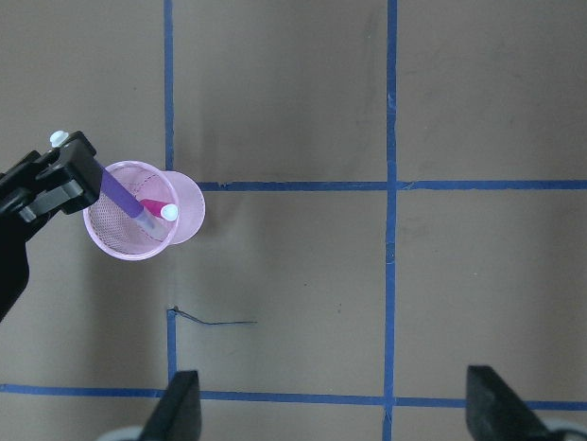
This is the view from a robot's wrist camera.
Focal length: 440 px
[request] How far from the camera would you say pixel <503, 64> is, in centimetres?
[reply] 45.9 cm
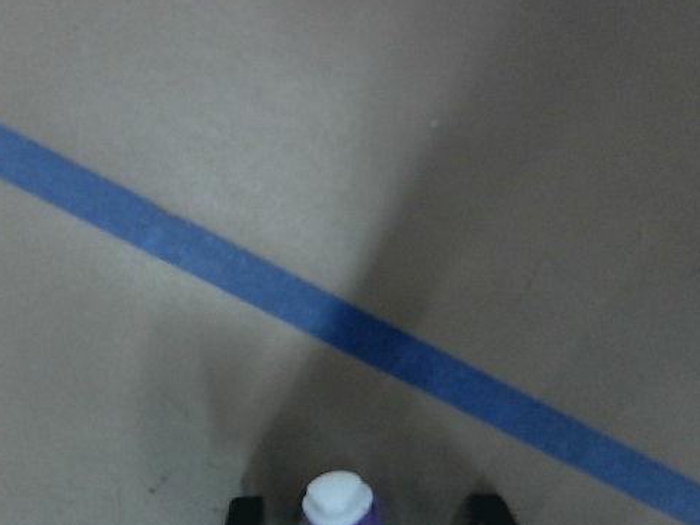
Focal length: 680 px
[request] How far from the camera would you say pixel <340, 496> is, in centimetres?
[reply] 14.1 cm
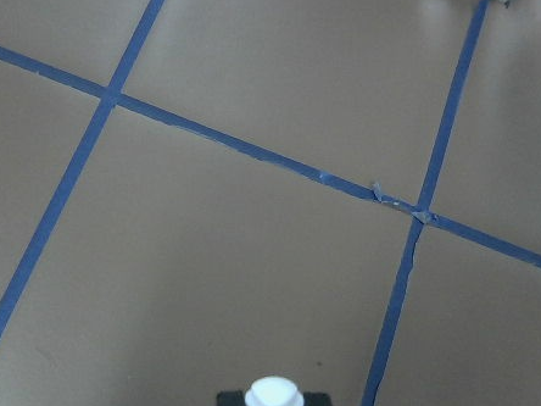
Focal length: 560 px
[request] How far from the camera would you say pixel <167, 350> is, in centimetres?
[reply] 36.2 cm
